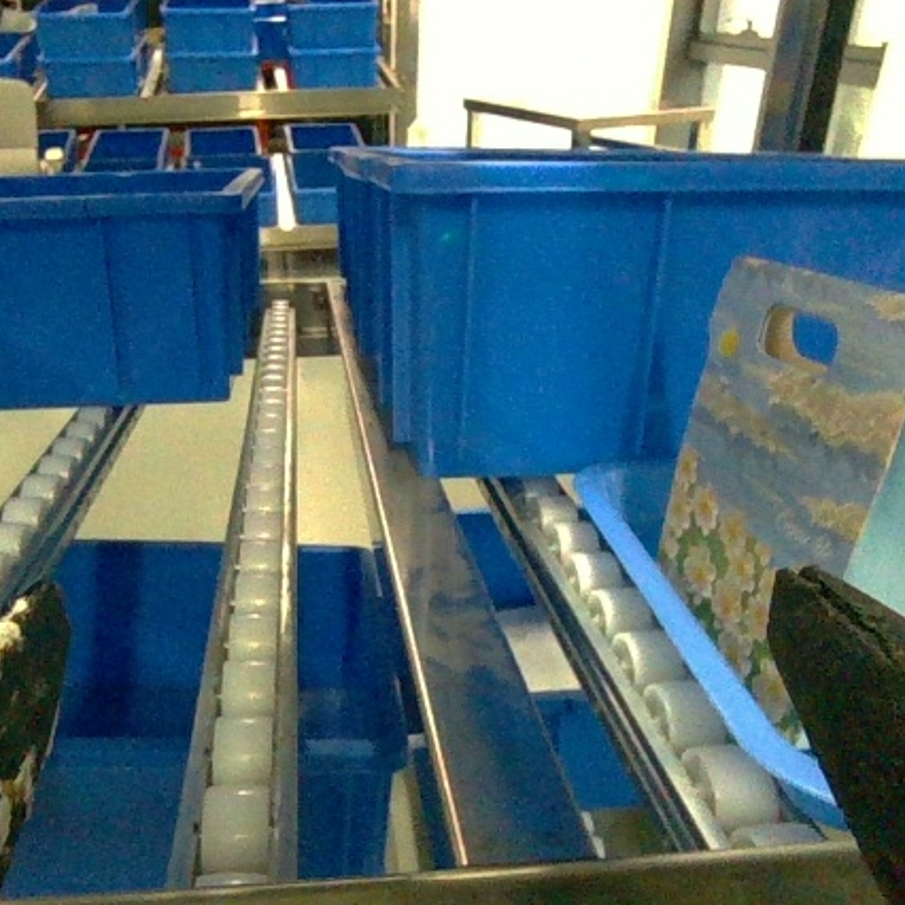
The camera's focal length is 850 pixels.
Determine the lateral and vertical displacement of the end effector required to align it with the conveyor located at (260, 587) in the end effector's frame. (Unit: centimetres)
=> It's 5.4 cm to the left and 21.7 cm down.
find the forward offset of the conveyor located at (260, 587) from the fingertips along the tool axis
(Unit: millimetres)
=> I'd say 240 mm.
